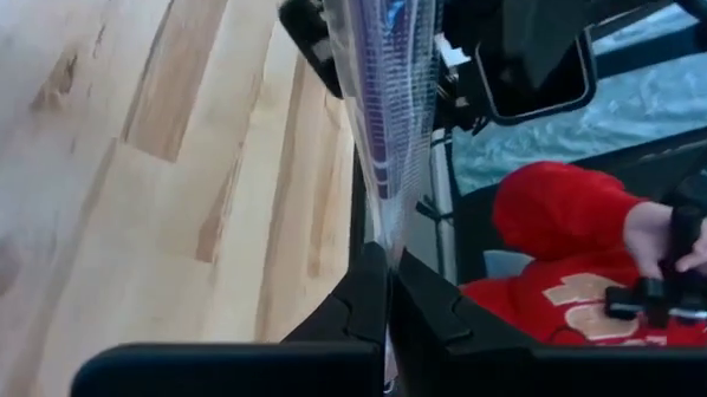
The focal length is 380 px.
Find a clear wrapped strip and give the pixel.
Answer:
(383, 114)

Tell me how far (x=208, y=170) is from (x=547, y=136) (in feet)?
7.403

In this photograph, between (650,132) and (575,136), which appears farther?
(575,136)

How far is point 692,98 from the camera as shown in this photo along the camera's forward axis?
5.820 ft

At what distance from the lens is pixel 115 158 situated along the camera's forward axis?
249 mm

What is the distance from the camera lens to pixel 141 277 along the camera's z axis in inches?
9.43

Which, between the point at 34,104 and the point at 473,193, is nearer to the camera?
the point at 34,104

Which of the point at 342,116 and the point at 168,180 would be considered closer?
the point at 168,180

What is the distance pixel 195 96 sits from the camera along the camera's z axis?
1.016 feet

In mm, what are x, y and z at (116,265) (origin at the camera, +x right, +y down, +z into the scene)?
(-146, 41, 231)

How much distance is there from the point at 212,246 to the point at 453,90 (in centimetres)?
53.0

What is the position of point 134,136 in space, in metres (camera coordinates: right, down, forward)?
(-0.153, -0.043, 0.263)

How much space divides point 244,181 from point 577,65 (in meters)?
0.247

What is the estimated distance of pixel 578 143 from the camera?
2031 millimetres

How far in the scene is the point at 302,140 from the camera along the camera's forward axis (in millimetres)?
387

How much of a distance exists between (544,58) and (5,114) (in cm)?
27.3

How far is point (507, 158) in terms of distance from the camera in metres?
2.289

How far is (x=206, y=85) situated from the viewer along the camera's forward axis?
1.053 feet
